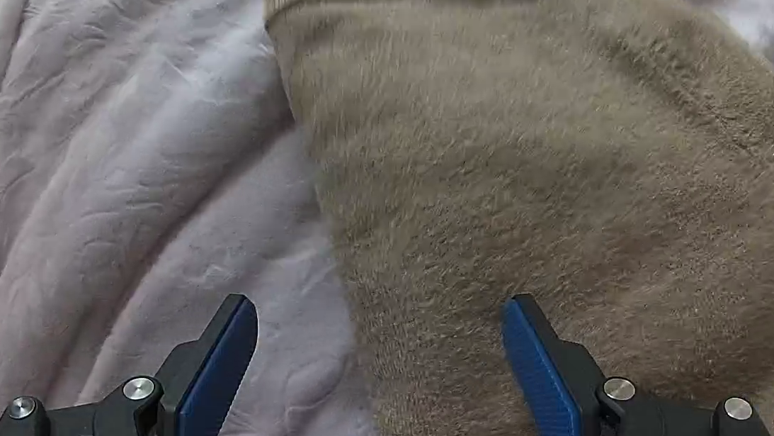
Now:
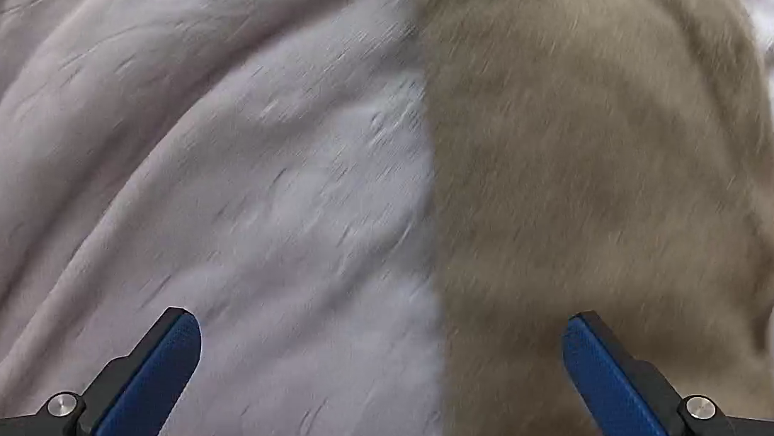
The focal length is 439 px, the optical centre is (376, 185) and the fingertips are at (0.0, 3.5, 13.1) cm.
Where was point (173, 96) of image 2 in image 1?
[127, 273]
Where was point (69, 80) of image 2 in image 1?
[44, 264]
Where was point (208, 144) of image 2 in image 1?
[160, 314]
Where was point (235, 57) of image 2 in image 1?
[174, 227]
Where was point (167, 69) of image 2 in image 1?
[118, 249]
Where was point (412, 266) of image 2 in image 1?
[358, 401]
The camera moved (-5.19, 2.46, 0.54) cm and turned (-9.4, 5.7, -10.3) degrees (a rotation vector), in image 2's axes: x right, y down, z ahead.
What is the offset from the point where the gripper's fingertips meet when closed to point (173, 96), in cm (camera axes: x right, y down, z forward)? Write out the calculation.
In image 1: (127, 273)
Lens distortion: too large to triangulate
Depth: about 15.8 cm
Right of the camera: about -8.0 cm
Down from the camera: about -3.5 cm
Offset = (right, down, depth) - fingertips = (-8.0, -3.5, 15.8) - (0.0, 3.5, 13.1) = (-8.0, -7.0, 2.7) cm
Between the fingers? no
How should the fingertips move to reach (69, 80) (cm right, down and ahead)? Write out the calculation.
In image 1: (44, 264)
Lens distortion: too large to triangulate
Depth: about 14.9 cm
Right of the camera: about -13.0 cm
Down from the camera: about -4.5 cm
Offset = (right, down, depth) - fingertips = (-13.0, -4.5, 14.9) - (0.0, 3.5, 13.1) = (-13.0, -8.0, 1.8) cm
Between the fingers? no
